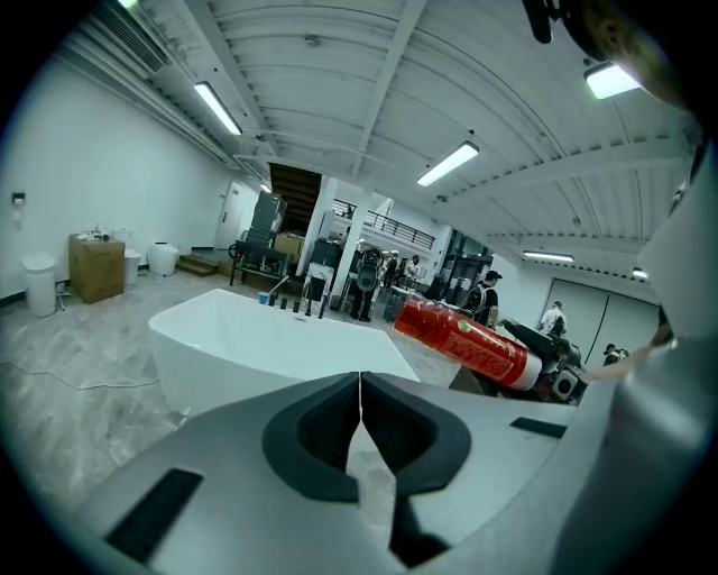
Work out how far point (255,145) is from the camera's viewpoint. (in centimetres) 246.4
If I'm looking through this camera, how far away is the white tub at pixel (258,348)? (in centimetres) 72.3
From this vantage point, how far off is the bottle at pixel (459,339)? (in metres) 0.175
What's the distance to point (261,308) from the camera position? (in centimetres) 116.3
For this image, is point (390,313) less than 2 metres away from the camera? no
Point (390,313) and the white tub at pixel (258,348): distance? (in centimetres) 339.0
